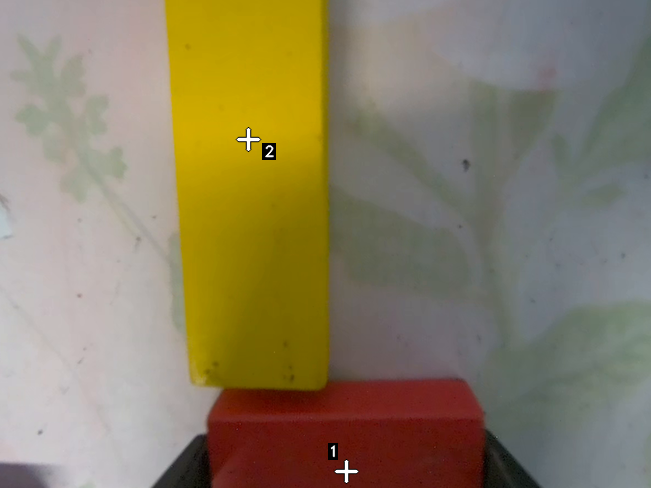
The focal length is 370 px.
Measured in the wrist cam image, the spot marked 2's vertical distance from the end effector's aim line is 7.0 cm up.
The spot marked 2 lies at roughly 7.2 cm from the camera.
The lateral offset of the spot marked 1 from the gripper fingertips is 0.3 cm to the right.
